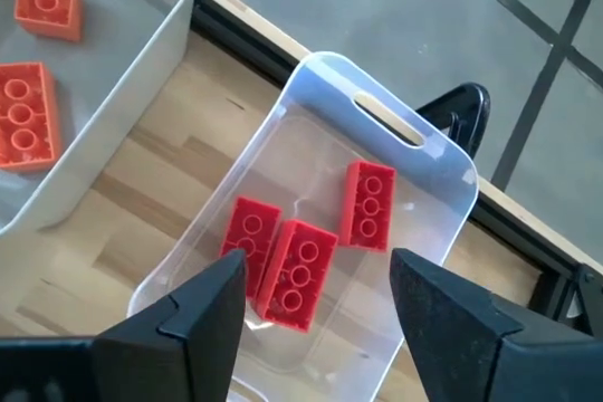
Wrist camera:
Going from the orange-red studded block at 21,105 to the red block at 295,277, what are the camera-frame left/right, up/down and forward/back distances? 0.169 m right, 0.108 m down, 0.012 m forward
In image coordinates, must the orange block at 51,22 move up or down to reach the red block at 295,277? Down
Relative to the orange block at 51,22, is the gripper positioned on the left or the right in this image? Right
